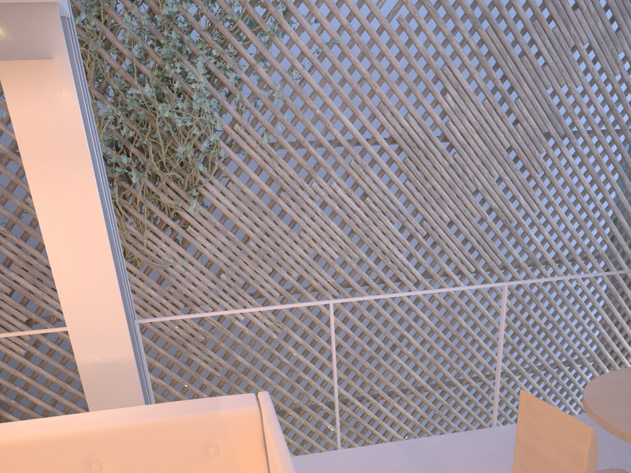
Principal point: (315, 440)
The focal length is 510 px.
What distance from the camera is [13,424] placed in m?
1.10

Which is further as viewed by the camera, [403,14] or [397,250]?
[403,14]

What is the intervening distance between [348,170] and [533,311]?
170 cm

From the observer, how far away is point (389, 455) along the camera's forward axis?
5.35 ft

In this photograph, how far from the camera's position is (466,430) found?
12.7ft

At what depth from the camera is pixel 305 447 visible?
490 cm

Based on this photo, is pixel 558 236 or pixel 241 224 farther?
pixel 558 236

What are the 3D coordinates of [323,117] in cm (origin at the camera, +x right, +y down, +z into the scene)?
(4, -173, 271)

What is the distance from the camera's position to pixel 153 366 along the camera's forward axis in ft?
9.80

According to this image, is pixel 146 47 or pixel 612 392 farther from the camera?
pixel 146 47

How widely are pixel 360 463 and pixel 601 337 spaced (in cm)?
340

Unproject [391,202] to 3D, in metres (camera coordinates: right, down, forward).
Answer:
(0.45, -1.40, 3.00)

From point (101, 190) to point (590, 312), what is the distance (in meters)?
3.54

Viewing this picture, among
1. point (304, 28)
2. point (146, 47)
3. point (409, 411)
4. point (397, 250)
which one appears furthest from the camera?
point (409, 411)

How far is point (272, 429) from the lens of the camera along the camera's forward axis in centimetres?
99

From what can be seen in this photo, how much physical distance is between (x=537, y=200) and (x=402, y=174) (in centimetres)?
127

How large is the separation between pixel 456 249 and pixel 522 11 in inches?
49.7

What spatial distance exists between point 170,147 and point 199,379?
47.8 inches

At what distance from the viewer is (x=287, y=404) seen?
185 inches

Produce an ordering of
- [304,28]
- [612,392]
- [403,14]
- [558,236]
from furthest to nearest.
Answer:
[403,14] → [558,236] → [304,28] → [612,392]

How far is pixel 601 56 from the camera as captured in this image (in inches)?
120

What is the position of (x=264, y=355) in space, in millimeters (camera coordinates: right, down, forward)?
(-449, -752, 4474)

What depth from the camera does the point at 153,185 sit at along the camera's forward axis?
2596mm
